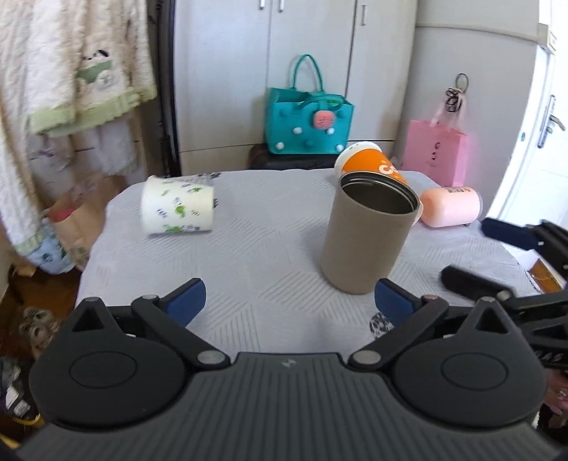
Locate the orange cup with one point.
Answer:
(372,165)

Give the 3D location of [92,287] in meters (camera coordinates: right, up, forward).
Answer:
(-0.205, -0.070, 0.218)

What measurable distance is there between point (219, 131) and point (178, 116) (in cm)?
17.4

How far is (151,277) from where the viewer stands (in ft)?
0.804

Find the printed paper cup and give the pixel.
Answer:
[178,206]

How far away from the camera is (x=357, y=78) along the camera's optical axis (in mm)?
1004

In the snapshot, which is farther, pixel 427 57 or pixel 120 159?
pixel 427 57

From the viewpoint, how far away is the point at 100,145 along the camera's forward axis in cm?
76.1

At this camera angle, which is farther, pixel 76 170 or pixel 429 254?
pixel 76 170

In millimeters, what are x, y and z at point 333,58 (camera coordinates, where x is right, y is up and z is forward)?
(187, 664, 918)

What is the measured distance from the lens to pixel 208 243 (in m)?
0.297

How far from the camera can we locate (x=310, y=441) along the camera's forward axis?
33 millimetres

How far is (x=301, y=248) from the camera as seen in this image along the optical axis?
0.305 meters

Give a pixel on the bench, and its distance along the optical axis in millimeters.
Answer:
[249, 248], 296 millimeters

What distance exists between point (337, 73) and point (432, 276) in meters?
0.968

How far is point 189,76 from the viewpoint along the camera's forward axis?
0.791 meters

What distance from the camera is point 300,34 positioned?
0.819 metres

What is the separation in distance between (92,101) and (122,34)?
0.277m

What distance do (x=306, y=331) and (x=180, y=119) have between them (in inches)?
35.72

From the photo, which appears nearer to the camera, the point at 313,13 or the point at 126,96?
the point at 126,96
